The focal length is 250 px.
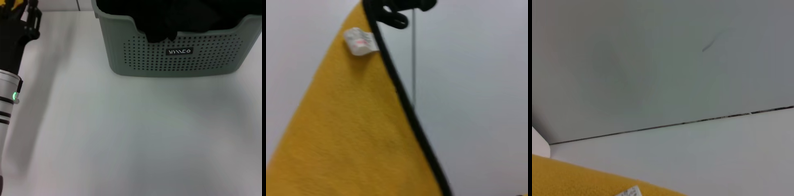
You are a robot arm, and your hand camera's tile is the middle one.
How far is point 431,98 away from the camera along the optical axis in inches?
17.40

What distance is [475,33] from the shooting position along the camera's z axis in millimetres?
476

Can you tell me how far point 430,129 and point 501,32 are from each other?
0.783 feet

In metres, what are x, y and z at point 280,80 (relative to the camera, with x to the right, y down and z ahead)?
(-0.191, -0.031, 0.422)

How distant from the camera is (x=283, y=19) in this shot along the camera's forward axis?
1.482ft

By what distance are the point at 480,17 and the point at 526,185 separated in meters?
0.322

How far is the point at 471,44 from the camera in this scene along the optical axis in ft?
1.544

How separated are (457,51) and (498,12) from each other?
12.6 cm

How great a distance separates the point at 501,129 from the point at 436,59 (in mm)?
172

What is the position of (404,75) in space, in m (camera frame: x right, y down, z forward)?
(0.018, -0.041, 0.440)

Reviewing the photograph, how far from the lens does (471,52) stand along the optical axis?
0.468 metres

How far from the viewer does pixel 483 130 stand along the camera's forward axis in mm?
450

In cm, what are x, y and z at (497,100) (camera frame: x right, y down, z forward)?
(19.0, 0.4, 46.0)

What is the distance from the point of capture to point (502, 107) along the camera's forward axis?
45.9 cm

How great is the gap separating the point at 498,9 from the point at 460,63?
14.4 cm

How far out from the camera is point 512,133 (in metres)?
0.454

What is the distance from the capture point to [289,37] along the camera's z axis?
0.443 m

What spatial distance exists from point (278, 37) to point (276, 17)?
42 millimetres
